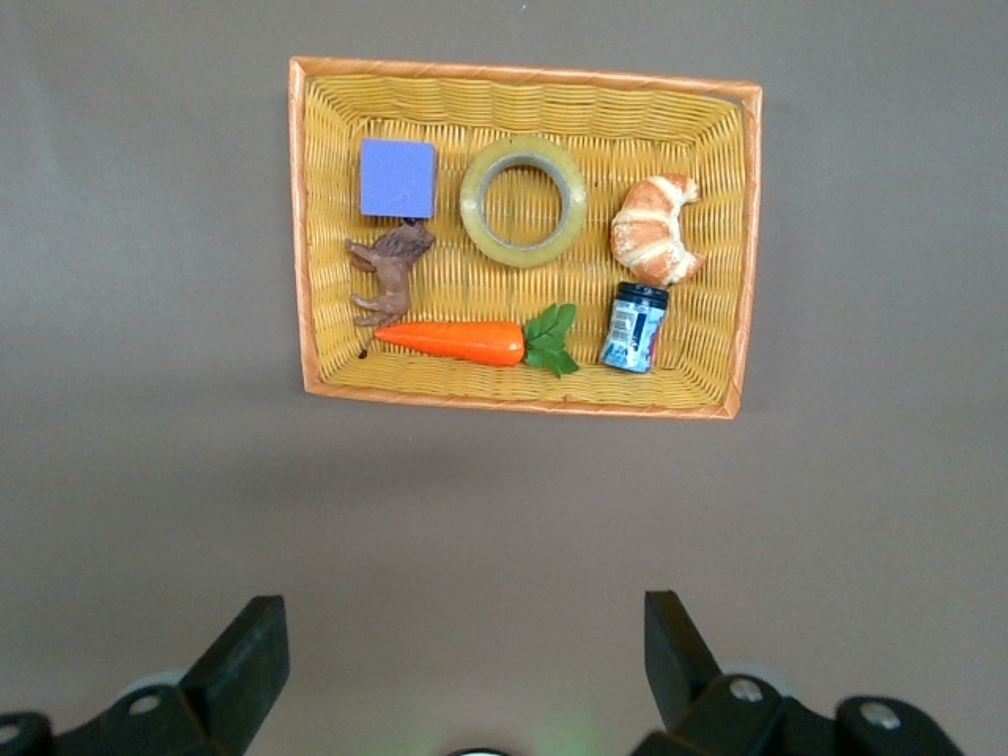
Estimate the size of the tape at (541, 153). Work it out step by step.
Real span ≈ 11.2 cm
Edge pixels: (523, 136), (523, 266)
Span in pixels = 266 − 136 = 130 px
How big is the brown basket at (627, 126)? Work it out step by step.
Real span ≈ 39.5 cm
Edge pixels: (294, 227), (755, 251)
Span in pixels = √((755 − 294)² + (251 − 227)²) = 462 px
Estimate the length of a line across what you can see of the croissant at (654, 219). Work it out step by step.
Real span ≈ 9.6 cm
Edge pixels: (651, 177), (661, 285)
Span in pixels = √((661 − 651)² + (285 − 177)²) = 108 px
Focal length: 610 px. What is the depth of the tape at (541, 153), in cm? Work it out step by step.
Distance from the camera = focal length × real span / span in pixels = 610 × 11.2 / 130 = 52.6 cm
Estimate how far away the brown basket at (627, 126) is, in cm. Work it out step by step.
Distance from the camera = focal length × real span / span in pixels = 610 × 39.5 / 462 = 52.2 cm
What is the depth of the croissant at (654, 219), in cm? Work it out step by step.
Distance from the camera = focal length × real span / span in pixels = 610 × 9.6 / 108 = 54.2 cm
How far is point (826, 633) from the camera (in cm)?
65.4
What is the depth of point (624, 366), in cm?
55.3
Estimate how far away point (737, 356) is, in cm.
54.2
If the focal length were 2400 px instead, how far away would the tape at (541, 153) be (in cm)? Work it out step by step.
Distance from the camera = focal length × real span / span in pixels = 2400 × 11.2 / 130 = 206.8 cm
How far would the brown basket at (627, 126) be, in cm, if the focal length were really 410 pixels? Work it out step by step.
Distance from the camera = focal length × real span / span in pixels = 410 × 39.5 / 462 = 35.1 cm
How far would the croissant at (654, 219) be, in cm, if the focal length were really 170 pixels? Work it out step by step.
Distance from the camera = focal length × real span / span in pixels = 170 × 9.6 / 108 = 15.1 cm
